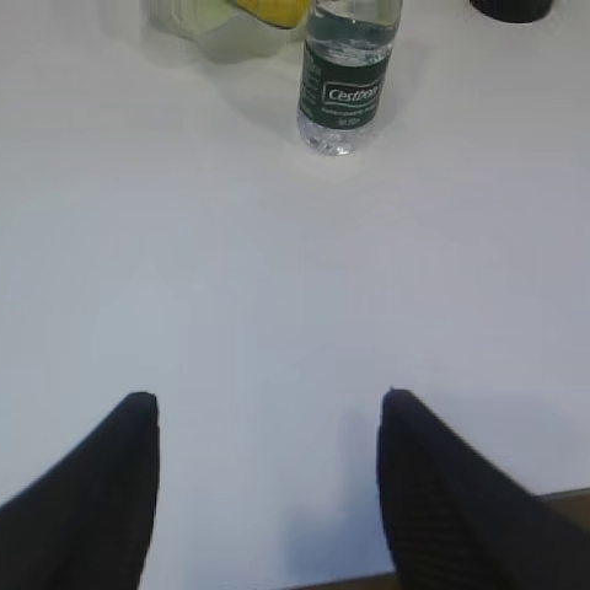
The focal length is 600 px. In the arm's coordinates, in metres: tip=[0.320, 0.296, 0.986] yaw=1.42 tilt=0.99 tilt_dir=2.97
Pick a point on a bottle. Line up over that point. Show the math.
Bottle: at (347, 81)
Spot straight below the gripper: below the image
Gap right in the image: about 0.059 m
Gap up in the image: about 0.296 m
Image right, in the arm's axes = (cos(yaw), sin(yaw)) = (cos(1.42), sin(1.42)) = (0.150, 0.989)
Image up, in the arm's axes = (-sin(yaw), cos(yaw)) = (-0.989, 0.150)
Move = gap right * image right + gap up * image up = 0.059 * (0.150, 0.989) + 0.296 * (-0.989, 0.150) = (-0.284, 0.103) m
Target = tip + move = (0.320, 0.296) + (-0.284, 0.103) = (0.036, 0.399) m
Length of the move = sqrt((-0.284)^2 + 0.103^2) = 0.302 m
Lined up before the move (within 0.02 m)? 0.302 >= 0.02, so no
